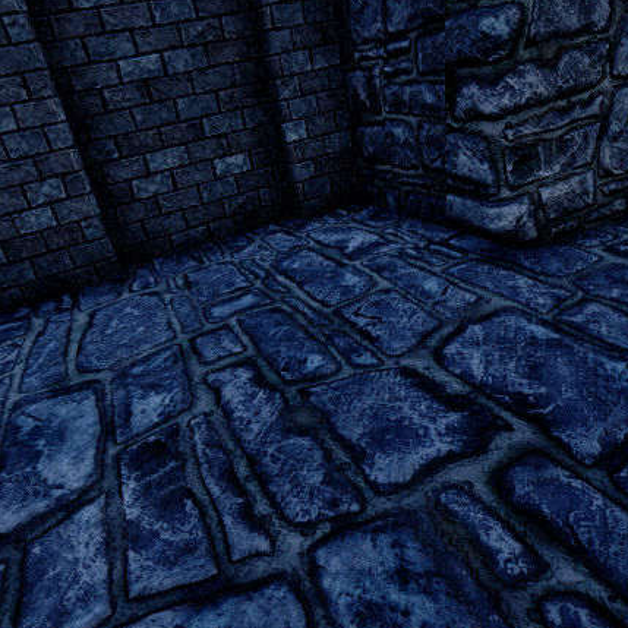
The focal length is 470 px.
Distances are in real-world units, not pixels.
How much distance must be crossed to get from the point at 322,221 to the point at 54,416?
9.34 feet

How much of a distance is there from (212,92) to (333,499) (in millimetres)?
3579

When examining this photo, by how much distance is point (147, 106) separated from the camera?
3.75m

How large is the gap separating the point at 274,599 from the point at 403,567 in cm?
37

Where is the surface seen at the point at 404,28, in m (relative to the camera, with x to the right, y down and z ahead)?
(0.66, -2.08, 3.26)

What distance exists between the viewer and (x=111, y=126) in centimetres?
370

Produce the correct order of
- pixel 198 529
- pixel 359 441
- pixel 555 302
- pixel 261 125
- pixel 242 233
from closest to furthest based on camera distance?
1. pixel 198 529
2. pixel 359 441
3. pixel 555 302
4. pixel 261 125
5. pixel 242 233

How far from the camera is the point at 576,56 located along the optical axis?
2615 millimetres

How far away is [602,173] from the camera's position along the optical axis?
10.0 feet

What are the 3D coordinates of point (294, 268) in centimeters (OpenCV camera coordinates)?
(-15, -35, 348)

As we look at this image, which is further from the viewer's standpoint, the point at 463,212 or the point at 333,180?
the point at 333,180

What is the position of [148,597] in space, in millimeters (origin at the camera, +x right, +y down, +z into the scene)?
(-488, 824, 1426)

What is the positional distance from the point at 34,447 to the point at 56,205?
220cm

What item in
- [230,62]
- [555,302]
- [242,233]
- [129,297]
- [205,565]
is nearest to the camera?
[205,565]

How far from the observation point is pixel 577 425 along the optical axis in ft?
5.71

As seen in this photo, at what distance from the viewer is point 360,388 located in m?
2.11

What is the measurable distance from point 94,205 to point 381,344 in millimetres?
2719

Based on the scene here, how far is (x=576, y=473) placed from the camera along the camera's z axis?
1.57 meters

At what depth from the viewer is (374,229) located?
395cm

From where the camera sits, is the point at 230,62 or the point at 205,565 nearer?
the point at 205,565

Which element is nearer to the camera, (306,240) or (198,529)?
(198,529)

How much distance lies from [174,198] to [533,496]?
3628mm

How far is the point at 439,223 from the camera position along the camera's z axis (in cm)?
374
